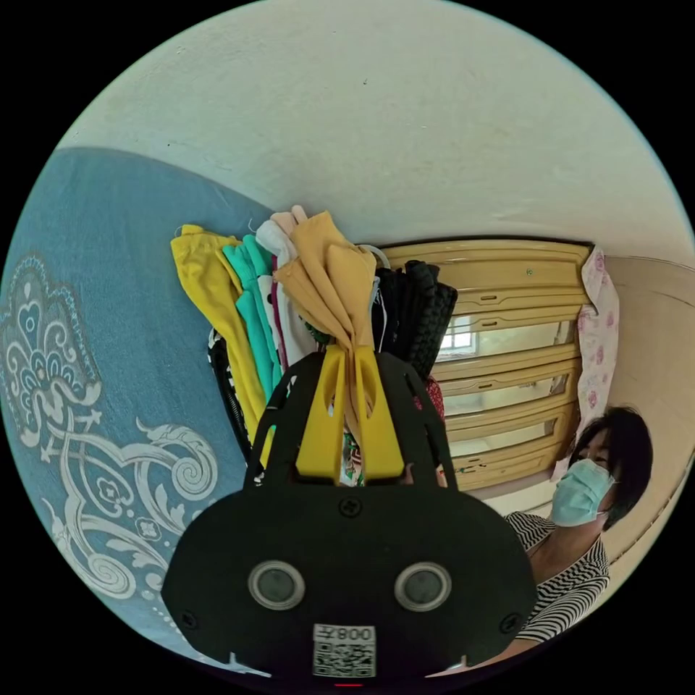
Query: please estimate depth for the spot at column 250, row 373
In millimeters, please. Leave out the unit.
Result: 265
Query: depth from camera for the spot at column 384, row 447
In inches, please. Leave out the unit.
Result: 2.7
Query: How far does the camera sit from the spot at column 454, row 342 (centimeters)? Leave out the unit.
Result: 118.0
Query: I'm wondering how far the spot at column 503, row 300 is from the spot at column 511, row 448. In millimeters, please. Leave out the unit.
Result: 1300
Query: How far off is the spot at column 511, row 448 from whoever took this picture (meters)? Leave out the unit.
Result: 1.344
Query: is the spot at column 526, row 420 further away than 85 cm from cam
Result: yes
